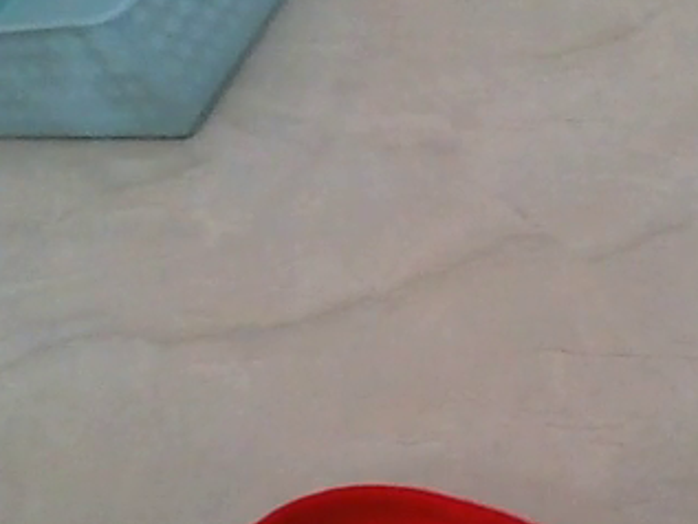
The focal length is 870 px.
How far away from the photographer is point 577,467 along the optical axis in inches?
11.06

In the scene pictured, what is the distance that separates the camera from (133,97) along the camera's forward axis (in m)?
0.48

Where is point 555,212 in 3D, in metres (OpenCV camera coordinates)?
(0.087, -0.021, 0.361)

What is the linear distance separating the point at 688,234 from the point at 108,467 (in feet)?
0.82

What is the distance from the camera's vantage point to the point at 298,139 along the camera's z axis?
0.46m

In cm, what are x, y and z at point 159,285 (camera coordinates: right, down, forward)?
(-9.0, 1.2, 42.4)

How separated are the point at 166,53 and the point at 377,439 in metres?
0.25

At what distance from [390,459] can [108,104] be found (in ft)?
0.92

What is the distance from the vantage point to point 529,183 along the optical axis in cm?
37.8

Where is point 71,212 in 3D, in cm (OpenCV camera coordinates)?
(-15.1, -2.6, 49.3)

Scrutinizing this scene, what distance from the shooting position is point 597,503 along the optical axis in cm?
27.0

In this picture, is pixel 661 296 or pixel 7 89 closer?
pixel 661 296

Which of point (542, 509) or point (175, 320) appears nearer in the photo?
point (542, 509)

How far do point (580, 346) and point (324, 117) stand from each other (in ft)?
0.69

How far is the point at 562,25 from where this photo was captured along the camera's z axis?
1.461 ft

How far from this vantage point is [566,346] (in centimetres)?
31.5

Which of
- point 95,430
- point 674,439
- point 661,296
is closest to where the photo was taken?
point 674,439

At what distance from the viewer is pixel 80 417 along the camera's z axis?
15.14 inches

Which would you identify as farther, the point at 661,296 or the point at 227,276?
the point at 227,276

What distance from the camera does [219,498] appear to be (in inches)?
12.88

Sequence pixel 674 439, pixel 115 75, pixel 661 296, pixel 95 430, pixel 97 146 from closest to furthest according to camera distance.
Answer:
pixel 674 439 < pixel 661 296 < pixel 95 430 < pixel 115 75 < pixel 97 146

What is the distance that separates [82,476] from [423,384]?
149 millimetres

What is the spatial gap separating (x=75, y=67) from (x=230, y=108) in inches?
3.25
